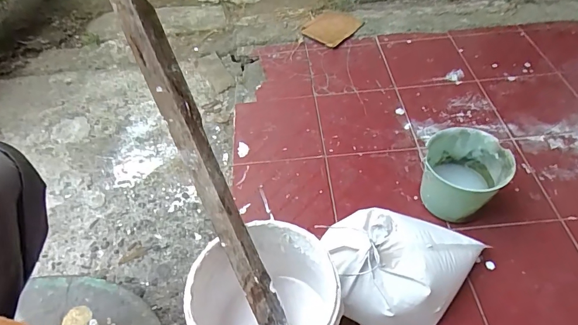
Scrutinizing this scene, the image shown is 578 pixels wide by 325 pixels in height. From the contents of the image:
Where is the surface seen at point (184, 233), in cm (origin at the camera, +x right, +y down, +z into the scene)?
(-21.1, 14.4, 78.8)

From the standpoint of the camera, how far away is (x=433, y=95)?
97.0 cm

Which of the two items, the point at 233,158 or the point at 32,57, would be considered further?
the point at 32,57

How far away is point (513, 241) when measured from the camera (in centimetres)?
69.6

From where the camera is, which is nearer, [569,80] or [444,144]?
[444,144]

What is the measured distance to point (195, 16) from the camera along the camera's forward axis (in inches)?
53.09

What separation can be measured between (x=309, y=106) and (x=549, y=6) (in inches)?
36.62

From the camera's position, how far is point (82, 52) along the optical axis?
4.266 ft

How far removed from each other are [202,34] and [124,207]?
0.673 meters

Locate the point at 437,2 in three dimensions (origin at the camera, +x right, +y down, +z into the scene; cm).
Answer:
(49.0, -52.7, 128.1)

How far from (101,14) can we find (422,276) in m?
1.435

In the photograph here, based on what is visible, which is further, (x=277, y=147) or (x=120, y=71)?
(x=120, y=71)

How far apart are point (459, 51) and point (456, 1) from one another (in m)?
0.313

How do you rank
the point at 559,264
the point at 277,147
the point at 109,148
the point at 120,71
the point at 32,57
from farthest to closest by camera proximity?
the point at 32,57 > the point at 120,71 > the point at 109,148 > the point at 277,147 > the point at 559,264

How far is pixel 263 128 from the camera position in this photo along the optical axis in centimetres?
91.1

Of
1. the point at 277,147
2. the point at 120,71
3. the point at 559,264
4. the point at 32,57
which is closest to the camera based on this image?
the point at 559,264

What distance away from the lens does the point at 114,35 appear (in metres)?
1.309

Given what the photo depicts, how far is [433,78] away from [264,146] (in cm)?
48.5

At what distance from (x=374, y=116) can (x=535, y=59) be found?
0.499 metres

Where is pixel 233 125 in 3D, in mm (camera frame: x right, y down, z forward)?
(-139, -93, 975)

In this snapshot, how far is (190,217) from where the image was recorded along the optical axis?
0.809 m

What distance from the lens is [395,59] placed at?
106.2 centimetres

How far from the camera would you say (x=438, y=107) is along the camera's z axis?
94.3cm
